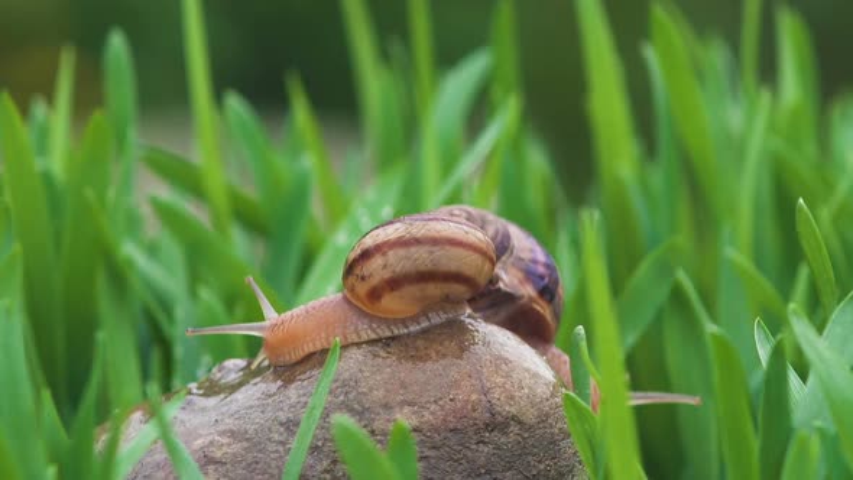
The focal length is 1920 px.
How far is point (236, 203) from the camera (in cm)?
51.8
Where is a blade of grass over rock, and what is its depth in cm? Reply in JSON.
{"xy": [317, 152], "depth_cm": 58.9}
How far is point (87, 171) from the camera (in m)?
0.475
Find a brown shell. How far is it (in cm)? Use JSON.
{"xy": [418, 265], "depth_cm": 36.7}
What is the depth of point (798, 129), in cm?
57.4
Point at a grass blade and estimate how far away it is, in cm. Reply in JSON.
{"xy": [84, 246], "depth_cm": 44.4}
